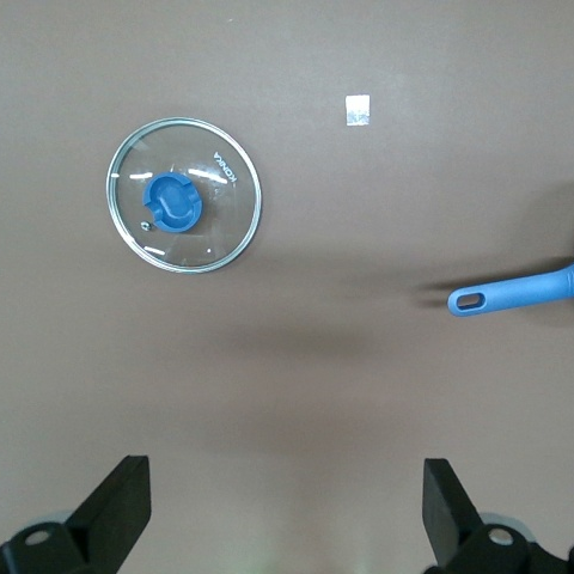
**Question:** Camera-to-lid range?
[A] 143 cm
[B] 47 cm
[C] 27 cm
[D] 82 cm
**Answer:** B

**Question:** how wide the lid is?
[A] 35 cm
[B] 4 cm
[C] 17 cm
[D] 8 cm
**Answer:** C

